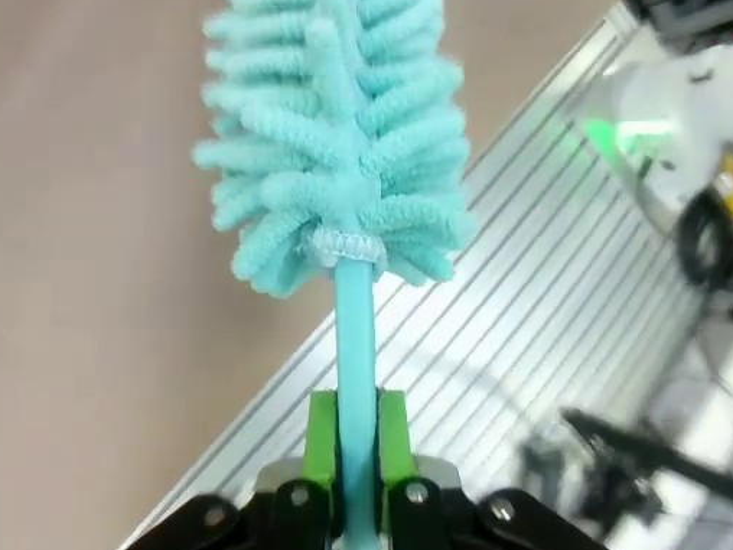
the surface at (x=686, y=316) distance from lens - 73 centimetres.
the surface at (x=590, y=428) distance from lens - 49 centimetres.
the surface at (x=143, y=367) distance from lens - 36 centimetres.
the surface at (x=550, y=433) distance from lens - 65 centimetres.
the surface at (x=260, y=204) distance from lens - 14 centimetres.
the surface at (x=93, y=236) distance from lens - 34 centimetres.
